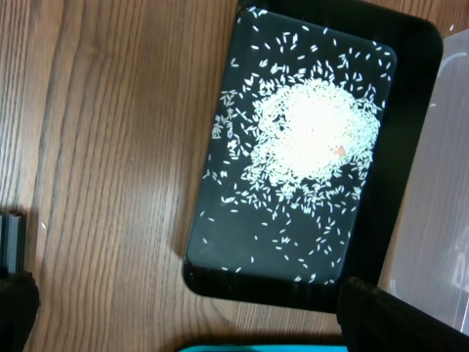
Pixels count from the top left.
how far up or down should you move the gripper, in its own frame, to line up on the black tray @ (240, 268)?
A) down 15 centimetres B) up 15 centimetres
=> A
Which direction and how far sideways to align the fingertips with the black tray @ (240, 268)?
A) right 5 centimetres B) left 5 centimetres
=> A
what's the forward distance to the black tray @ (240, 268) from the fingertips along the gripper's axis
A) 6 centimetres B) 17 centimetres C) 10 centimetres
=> B
